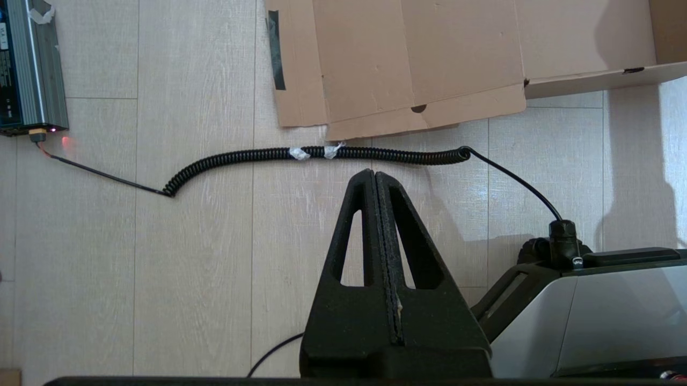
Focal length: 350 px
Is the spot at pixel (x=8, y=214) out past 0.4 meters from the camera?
Yes.
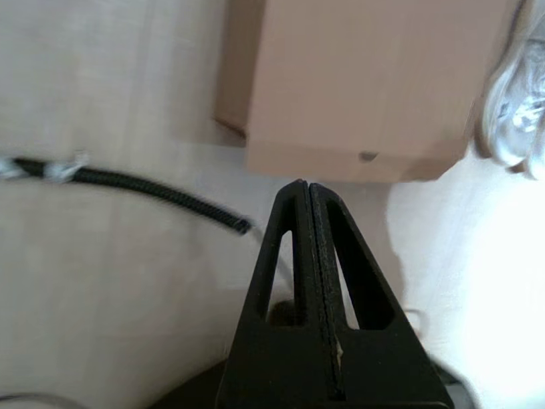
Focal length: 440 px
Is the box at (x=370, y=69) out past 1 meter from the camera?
No.
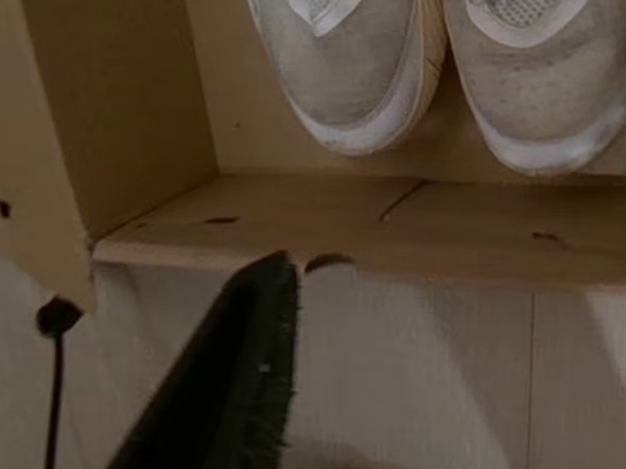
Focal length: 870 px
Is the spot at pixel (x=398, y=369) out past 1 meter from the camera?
No.
